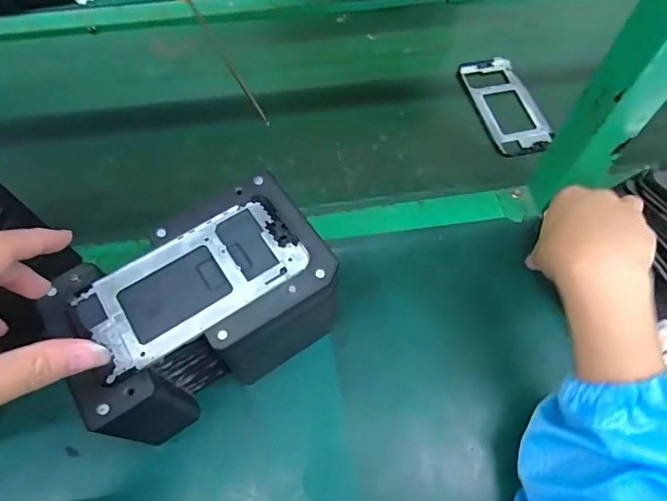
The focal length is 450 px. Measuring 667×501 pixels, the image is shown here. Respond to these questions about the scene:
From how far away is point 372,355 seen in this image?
1.347 feet

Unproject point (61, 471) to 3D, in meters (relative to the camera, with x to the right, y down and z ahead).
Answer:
(-0.220, 0.179, 0.363)

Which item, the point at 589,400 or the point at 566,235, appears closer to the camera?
the point at 589,400

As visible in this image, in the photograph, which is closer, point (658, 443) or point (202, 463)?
point (658, 443)

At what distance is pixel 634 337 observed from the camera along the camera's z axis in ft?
0.952

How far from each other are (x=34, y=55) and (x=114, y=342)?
540mm

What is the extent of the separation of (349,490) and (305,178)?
0.319 m

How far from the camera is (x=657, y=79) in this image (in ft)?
1.075

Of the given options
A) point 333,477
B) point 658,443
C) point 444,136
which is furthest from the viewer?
point 444,136

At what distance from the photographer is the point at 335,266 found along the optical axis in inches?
12.66

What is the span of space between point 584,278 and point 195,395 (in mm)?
318

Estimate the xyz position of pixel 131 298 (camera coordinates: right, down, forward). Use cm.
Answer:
(-14.1, 3.4, 31.3)

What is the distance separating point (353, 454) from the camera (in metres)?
0.376

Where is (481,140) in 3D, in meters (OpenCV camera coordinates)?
(0.180, -0.135, 0.546)

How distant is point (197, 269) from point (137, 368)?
0.253 ft

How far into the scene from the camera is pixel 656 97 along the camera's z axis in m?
0.348

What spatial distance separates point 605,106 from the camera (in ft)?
1.172

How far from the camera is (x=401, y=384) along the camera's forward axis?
1.323 ft

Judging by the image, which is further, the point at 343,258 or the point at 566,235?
the point at 343,258

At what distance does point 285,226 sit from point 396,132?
0.276m

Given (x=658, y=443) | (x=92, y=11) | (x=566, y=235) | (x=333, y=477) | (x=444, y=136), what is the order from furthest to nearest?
(x=92, y=11)
(x=444, y=136)
(x=333, y=477)
(x=566, y=235)
(x=658, y=443)

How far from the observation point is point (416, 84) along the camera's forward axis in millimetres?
592

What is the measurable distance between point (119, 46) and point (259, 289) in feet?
1.692
